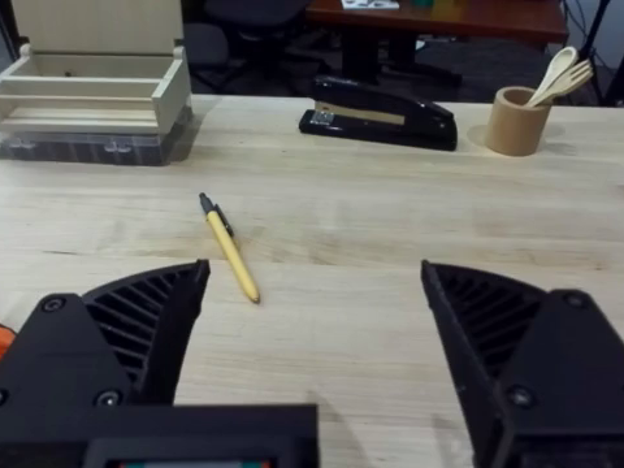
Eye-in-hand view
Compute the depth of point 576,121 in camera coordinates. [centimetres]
59.9
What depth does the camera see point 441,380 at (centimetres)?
32.2
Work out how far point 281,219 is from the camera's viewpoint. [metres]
0.449
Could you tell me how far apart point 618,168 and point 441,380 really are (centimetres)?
35.6
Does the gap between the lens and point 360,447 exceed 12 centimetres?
yes
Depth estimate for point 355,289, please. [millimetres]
383
